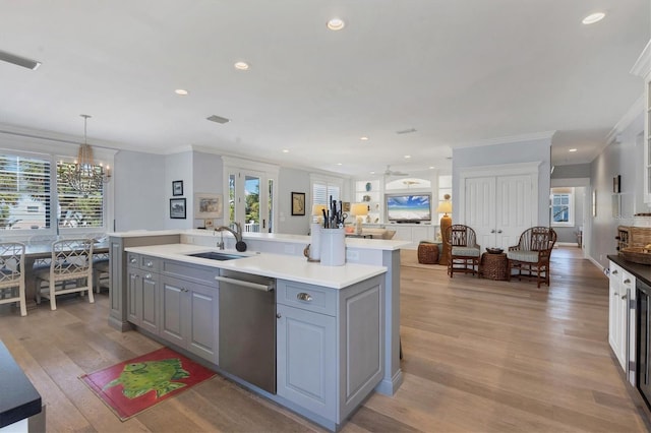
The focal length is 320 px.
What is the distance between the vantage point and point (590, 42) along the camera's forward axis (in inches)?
100

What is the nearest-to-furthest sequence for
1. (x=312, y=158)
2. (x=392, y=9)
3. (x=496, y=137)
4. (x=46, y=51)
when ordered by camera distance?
(x=392, y=9) → (x=46, y=51) → (x=496, y=137) → (x=312, y=158)

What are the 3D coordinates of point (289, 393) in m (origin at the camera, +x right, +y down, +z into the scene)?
(-0.23, 1.13, 2.03)

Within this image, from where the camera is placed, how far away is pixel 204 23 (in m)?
2.29

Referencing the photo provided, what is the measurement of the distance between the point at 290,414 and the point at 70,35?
3167mm

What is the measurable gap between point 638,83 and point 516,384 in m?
3.43

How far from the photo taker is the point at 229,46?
2.60m

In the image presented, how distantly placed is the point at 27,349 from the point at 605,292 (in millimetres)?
7451

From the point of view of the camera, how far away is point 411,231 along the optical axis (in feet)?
34.6

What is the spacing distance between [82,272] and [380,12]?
16.2 feet

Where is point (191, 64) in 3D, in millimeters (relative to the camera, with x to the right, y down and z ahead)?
(-1225, -1393, 2910)

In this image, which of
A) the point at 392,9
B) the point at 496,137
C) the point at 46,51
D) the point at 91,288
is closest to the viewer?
the point at 392,9

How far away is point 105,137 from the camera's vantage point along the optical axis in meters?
5.72

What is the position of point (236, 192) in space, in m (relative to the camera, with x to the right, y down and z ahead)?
(-2.08, -0.56, 7.41)

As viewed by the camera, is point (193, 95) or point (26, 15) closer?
point (26, 15)

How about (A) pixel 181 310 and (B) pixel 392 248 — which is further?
(A) pixel 181 310

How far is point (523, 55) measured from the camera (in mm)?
2738

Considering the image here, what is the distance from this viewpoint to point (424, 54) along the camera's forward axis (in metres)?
2.71

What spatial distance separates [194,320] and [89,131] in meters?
4.48

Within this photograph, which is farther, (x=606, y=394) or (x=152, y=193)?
(x=152, y=193)

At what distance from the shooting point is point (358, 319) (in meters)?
2.00

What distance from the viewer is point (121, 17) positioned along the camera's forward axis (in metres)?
2.19

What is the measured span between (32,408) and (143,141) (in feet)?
21.2
